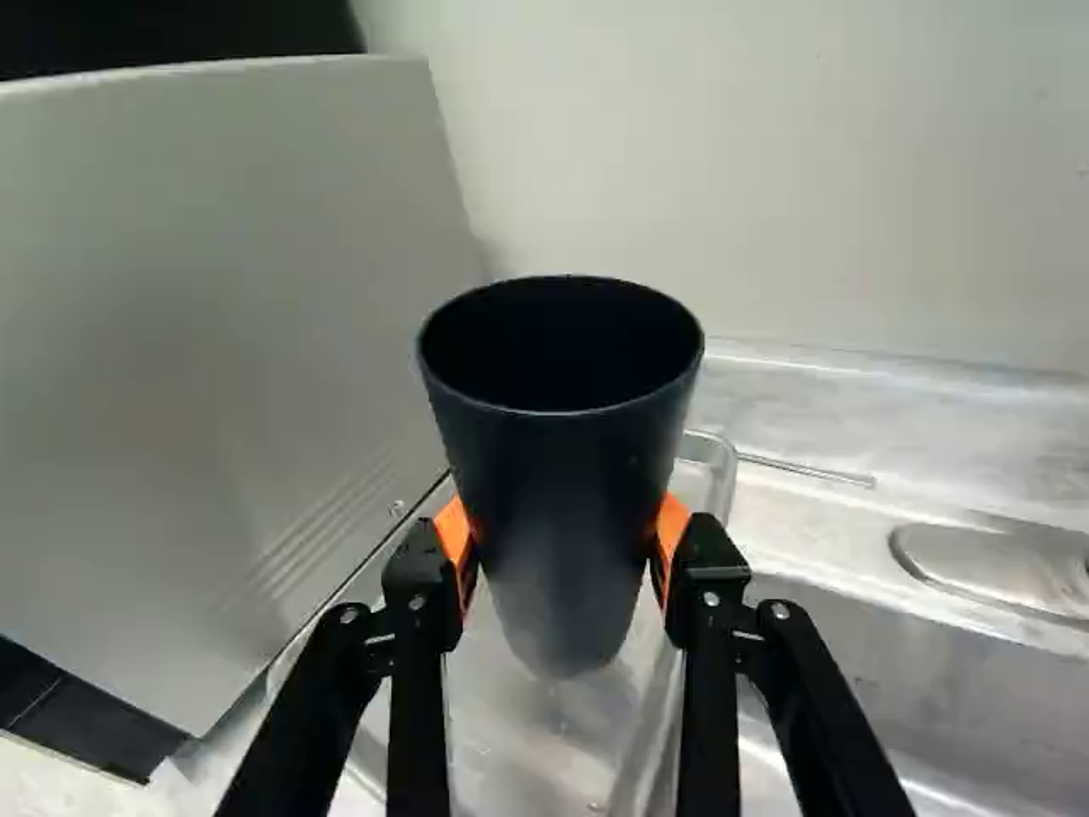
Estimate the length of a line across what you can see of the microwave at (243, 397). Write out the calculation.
Actual size ≈ 34.1 cm
Endpoints: (243, 62), (243, 690)
Apparent size = 690 − 62 = 628 px
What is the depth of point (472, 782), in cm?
21.9
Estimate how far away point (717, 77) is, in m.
0.27
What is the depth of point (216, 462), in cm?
21.2
